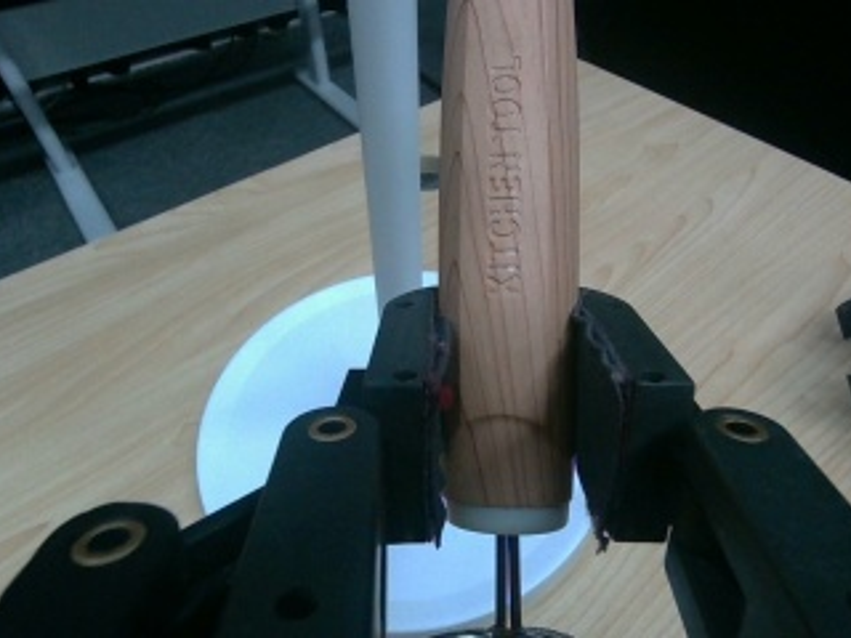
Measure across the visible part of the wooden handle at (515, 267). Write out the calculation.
True size ≈ 2.3 cm
Edge pixels: (440, 267), (575, 267)
Size in the image = 575 - 440 = 135 px
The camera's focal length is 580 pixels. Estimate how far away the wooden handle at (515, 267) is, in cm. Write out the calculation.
Depth = focal length * true size / size in the image = 580 * 2.3 / 135 = 9.9 cm
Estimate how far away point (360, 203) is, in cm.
43.2
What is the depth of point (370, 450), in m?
0.07
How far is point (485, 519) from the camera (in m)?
0.09
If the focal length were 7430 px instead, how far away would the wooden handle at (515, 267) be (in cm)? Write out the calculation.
Depth = focal length * true size / size in the image = 7430 * 2.3 / 135 = 126.6 cm
